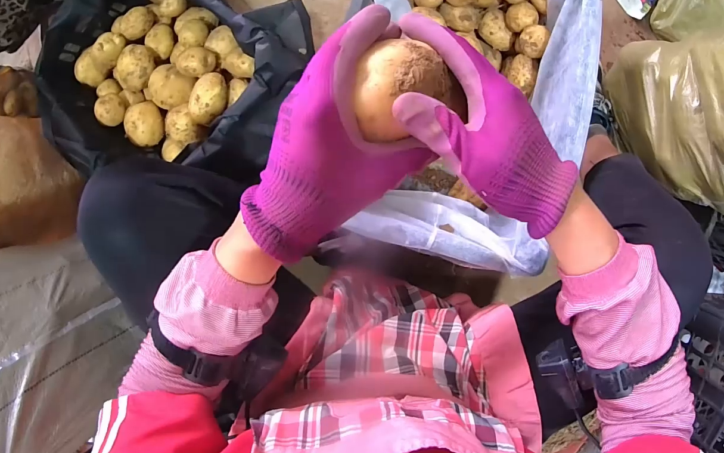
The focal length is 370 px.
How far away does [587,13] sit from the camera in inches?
14.48

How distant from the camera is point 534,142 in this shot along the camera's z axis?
0.642 ft

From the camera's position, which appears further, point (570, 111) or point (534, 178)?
point (570, 111)

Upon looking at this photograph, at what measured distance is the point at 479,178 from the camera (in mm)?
201

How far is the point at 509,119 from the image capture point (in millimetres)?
198

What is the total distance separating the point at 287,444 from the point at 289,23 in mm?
490

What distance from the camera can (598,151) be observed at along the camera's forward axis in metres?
0.480

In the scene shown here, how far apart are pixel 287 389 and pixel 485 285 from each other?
0.485 metres

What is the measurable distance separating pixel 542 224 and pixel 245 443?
0.251m

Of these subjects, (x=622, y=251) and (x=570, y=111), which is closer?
(x=622, y=251)

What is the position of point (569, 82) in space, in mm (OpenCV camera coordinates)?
(284, -191, 412)

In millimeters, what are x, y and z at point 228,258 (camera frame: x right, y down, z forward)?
(-93, 23, 242)

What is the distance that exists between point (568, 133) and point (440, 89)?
29.2 cm

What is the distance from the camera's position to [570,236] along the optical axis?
21.1cm

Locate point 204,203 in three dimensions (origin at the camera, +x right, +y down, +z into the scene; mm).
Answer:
(-152, -21, 331)

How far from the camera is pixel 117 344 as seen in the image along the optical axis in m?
0.408

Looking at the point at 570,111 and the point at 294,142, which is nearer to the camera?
the point at 294,142

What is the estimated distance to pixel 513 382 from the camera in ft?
1.129

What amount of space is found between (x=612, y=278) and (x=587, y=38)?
1.180 ft

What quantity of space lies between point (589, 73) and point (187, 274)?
51.3 centimetres

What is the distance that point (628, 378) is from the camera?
0.698 ft
